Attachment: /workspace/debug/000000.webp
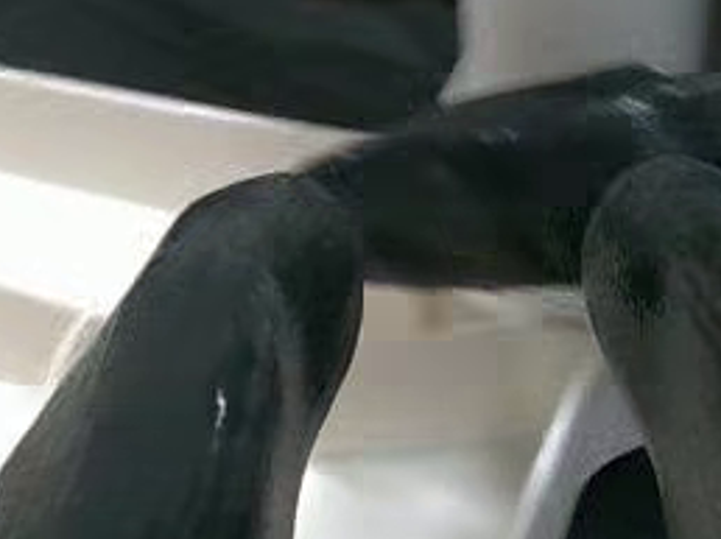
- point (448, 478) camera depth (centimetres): 16.6
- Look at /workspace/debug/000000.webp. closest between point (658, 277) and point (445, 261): point (658, 277)
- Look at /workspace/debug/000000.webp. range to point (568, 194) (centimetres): 12.0
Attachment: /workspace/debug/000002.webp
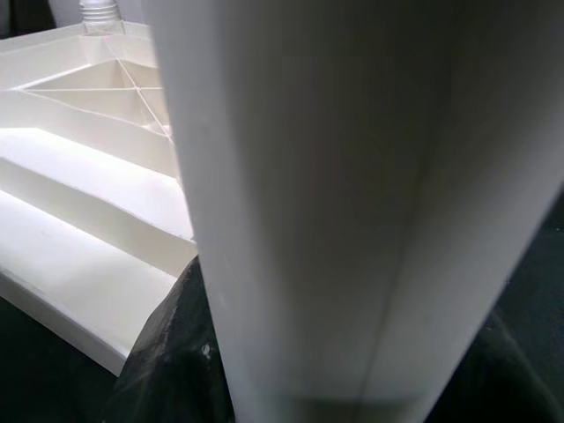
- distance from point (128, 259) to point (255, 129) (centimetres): 16.0
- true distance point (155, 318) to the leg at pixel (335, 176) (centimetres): 4.1
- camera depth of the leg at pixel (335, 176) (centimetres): 4.8
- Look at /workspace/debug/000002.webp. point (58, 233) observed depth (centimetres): 19.2
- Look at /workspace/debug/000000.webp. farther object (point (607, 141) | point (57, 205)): point (57, 205)
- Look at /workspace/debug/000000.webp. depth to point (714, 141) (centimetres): 12.3
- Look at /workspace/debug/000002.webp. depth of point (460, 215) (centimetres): 5.1
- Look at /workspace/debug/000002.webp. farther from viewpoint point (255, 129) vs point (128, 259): point (128, 259)
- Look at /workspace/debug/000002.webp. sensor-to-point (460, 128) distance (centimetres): 4.6
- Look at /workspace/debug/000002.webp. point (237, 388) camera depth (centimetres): 6.1
